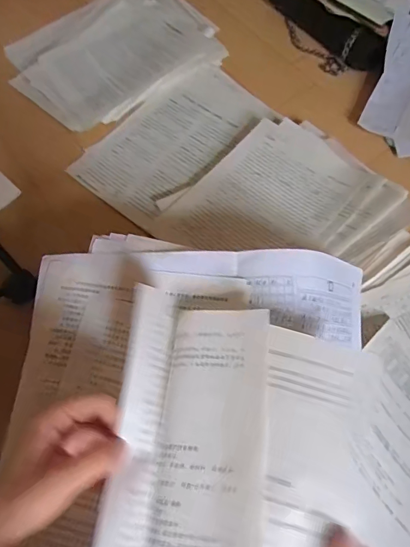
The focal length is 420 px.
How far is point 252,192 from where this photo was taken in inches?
24.40

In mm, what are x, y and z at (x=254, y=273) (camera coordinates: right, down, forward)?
(48, 0, 399)

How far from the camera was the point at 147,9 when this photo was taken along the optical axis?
79.2 centimetres

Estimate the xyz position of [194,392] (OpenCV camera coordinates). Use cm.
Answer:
(-0.9, 9.6, 33.8)

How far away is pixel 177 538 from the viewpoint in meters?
0.295

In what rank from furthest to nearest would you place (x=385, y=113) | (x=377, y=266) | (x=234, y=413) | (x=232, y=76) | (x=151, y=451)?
(x=232, y=76) → (x=385, y=113) → (x=377, y=266) → (x=234, y=413) → (x=151, y=451)

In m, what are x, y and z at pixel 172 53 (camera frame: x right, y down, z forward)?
(-0.059, -0.392, 0.757)

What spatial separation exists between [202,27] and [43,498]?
0.791 metres

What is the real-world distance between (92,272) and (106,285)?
0.060 ft

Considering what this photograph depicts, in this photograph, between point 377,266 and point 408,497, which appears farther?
point 377,266

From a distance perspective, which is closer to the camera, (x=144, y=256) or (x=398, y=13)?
(x=144, y=256)

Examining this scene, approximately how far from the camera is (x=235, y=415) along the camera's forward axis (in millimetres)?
324

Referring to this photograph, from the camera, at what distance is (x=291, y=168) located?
631 millimetres

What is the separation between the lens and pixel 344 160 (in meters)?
0.636

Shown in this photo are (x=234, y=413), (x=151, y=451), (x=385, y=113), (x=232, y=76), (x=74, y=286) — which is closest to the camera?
(x=151, y=451)

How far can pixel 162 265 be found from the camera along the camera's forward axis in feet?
1.339

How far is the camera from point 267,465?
0.299 metres

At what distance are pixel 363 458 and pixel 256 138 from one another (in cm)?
46.0

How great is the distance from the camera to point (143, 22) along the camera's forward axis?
2.556ft

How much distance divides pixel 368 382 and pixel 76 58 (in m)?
0.708

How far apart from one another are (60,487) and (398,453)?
1.157ft

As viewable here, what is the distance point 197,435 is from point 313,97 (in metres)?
0.625

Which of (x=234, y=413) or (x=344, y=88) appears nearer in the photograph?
(x=234, y=413)
